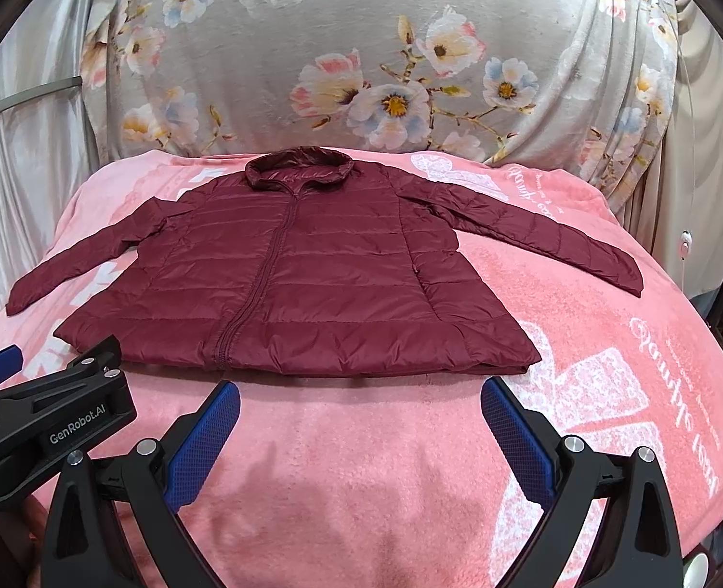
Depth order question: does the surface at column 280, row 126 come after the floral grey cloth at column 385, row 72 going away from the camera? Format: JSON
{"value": true}
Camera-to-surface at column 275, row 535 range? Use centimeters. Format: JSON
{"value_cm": 14.0}
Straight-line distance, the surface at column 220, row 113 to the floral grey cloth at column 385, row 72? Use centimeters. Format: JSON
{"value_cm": 43.7}
